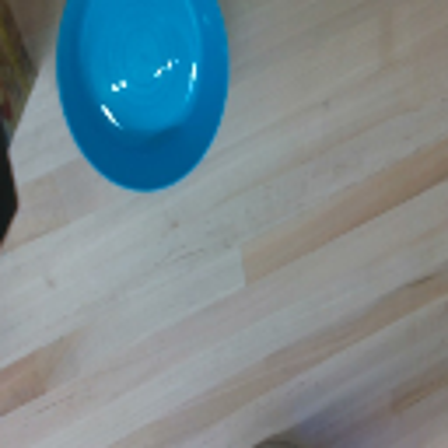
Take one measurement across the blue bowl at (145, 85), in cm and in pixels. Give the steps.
Actual span ≈ 13.0 cm
Opposite edges: (61, 96), (225, 96)
Apparent span = 225 − 61 = 164 px
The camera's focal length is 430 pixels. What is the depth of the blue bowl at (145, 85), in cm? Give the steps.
Depth = focal length × actual span ÷ apparent span = 430 × 13.0 ÷ 164 = 34.1 cm
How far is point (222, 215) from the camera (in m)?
0.412
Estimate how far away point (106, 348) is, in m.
0.428
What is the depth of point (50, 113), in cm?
35.6
